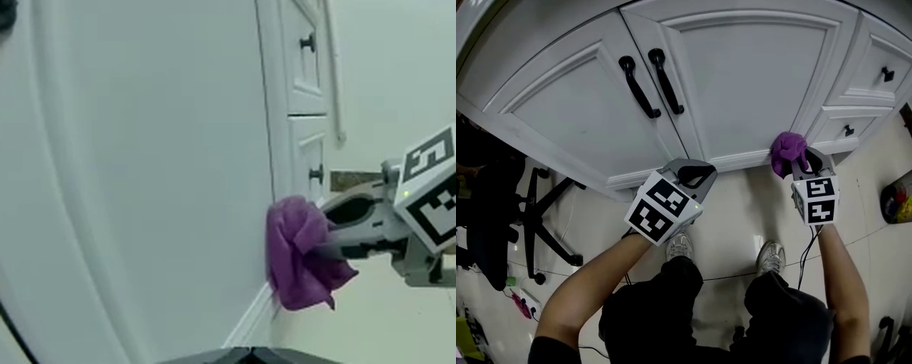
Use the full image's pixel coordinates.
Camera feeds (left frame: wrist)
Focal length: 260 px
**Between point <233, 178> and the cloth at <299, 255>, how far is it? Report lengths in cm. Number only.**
12.1

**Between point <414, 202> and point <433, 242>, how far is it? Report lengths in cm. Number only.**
4.2

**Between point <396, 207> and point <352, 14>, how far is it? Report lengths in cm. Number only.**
137.8

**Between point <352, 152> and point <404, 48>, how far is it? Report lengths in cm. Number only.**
58.8

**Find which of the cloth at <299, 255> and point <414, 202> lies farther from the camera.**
cloth at <299, 255>

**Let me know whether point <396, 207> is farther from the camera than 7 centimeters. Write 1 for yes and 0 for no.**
1

